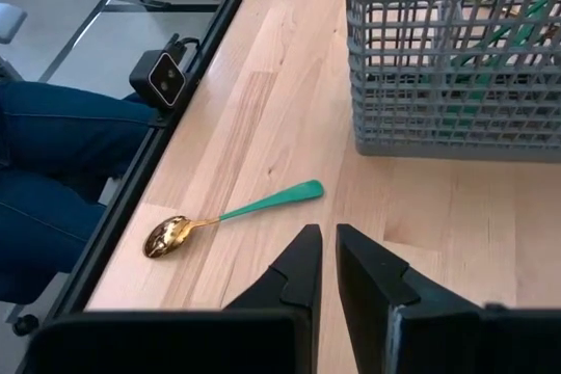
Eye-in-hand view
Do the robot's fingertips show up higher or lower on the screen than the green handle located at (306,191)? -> lower
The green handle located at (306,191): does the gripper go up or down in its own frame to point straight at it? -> down
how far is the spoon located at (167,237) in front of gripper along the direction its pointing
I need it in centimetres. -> 16.6 centimetres
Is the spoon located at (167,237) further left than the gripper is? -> yes
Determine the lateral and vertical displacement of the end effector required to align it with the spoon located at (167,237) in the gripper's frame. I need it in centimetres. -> 12.1 centimetres left, then 9.1 centimetres down
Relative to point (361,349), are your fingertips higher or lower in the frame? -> higher
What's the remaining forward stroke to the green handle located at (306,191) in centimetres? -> 18.4 centimetres
